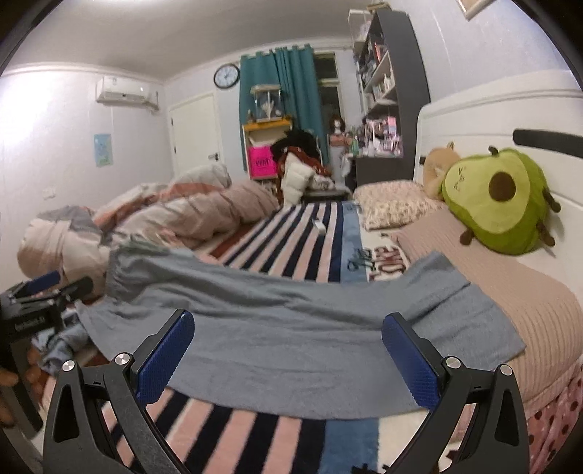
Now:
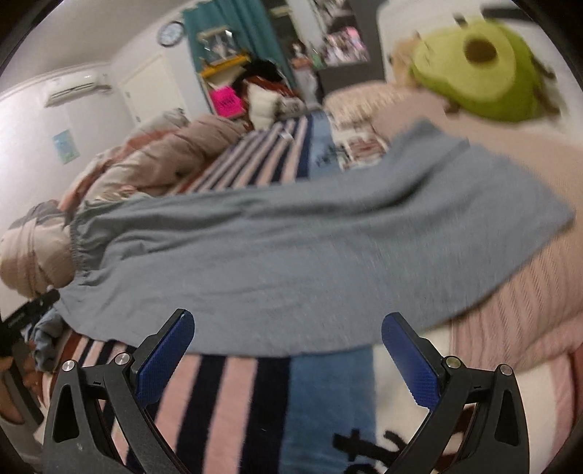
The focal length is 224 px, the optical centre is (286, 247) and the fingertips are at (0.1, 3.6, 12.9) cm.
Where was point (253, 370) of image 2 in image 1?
[298, 427]
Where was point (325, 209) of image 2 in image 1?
[356, 319]
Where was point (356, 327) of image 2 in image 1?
[370, 405]
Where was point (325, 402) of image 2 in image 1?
[347, 447]
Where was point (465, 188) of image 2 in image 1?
[457, 322]
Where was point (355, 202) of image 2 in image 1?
[379, 318]
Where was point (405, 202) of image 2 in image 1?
[416, 324]
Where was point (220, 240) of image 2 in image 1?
[267, 323]
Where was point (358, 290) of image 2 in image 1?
[375, 383]
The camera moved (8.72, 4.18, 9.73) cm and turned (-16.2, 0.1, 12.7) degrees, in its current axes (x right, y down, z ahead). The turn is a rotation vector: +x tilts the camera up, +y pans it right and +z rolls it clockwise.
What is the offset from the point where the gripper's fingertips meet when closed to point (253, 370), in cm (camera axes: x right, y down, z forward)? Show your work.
Match in image 1: (298, 427)
Lens distortion: too large to triangulate
Depth by eye ≈ 17.3 cm
Right of the camera ≈ -2.9 cm
Down from the camera ≈ 10.8 cm
Offset = (right, down, depth) − fingertips = (-2.9, 10.8, 17.3) − (0.1, 3.6, 12.9) = (-3.0, 7.2, 4.4) cm
Between the fingers? no
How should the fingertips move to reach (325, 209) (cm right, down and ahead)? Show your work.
Match in image 1: (356, 319)
Lens distortion: too large to triangulate
Depth by eye ≈ 29.9 cm
Right of the camera = (x − centre x) × depth / focal length = (325 − 286) × 29.9 / 224 = 5.2 cm
Down from the camera = (y − centre y) × depth / focal length = (209 − 247) × 29.9 / 224 = -5.1 cm
Offset = (right, down, depth) − fingertips = (5.2, -5.1, 29.9) − (0.1, 3.6, 12.9) = (5.1, -8.7, 17.0) cm
Between the fingers? no
